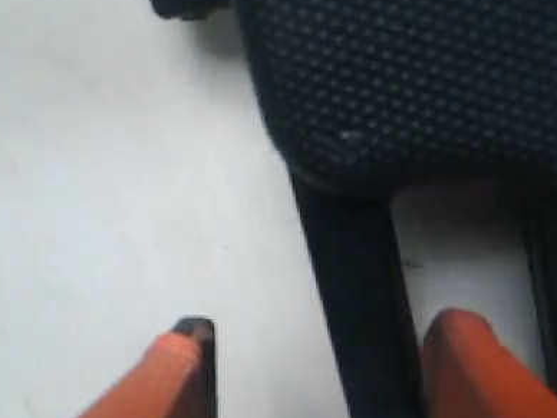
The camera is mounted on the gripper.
[request] Give the 3D distance separating the spot at pixel (13, 108) and the spot at pixel (309, 154). A rough figure will do. Reply in plain English.
[reply] About 3 in.
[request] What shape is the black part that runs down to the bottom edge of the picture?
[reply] a long straight bar
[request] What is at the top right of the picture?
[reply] a black textured panel with a rounded corner
[request] Which is farther from the spot the photo was taken from, the spot at pixel (309, 154) or the spot at pixel (13, 108)? Reply in plain English.
[reply] The spot at pixel (13, 108), I'd say.
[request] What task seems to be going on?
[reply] reaching to grip a black bar
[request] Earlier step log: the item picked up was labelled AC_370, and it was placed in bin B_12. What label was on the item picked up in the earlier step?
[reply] AC_370
[request] what is distance of the spot at pixel (122, 84) to the camera
A rough figure will do. Reply in plain English.
[reply] 6 in from the camera.
